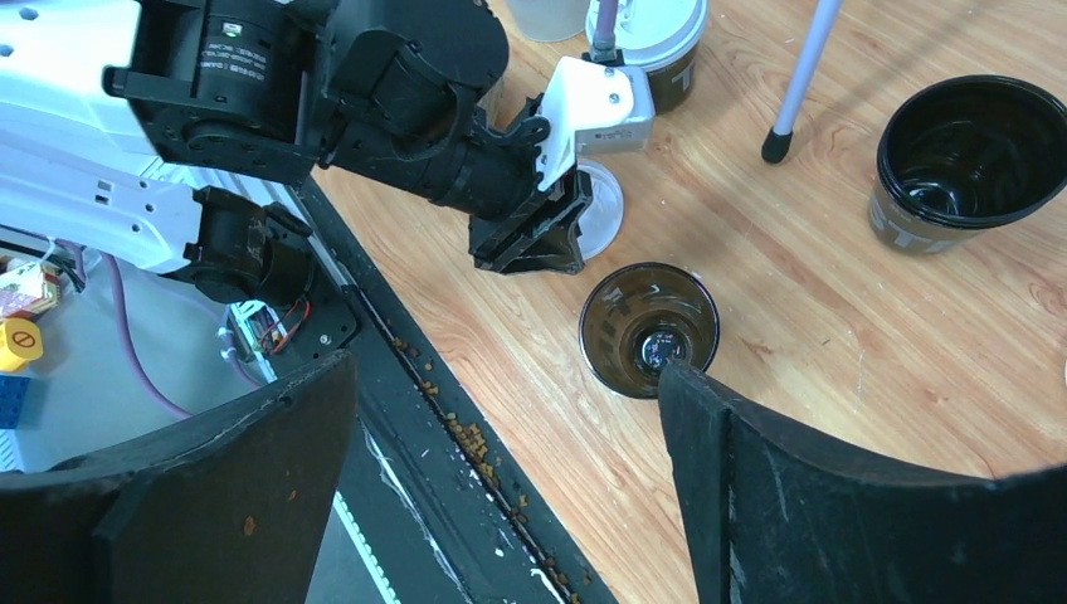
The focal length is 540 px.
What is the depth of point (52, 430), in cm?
64.6
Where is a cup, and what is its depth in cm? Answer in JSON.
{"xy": [972, 147], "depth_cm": 33.7}
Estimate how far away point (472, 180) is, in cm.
31.1
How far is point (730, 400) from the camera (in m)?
0.106
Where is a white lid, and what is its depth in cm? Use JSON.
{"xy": [602, 217], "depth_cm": 46.8}
